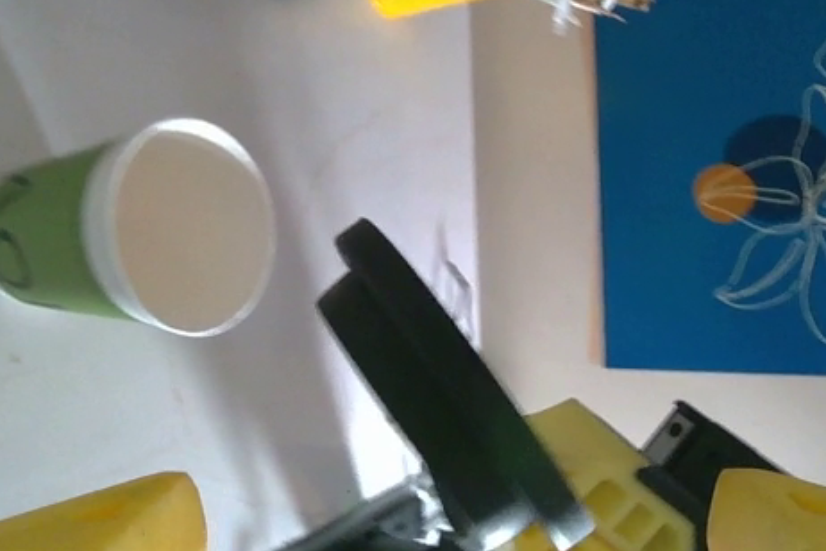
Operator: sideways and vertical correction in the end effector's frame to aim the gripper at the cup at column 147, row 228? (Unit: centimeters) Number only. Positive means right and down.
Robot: -11.3, 3.5
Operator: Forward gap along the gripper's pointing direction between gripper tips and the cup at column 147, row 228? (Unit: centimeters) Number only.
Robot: 16.8
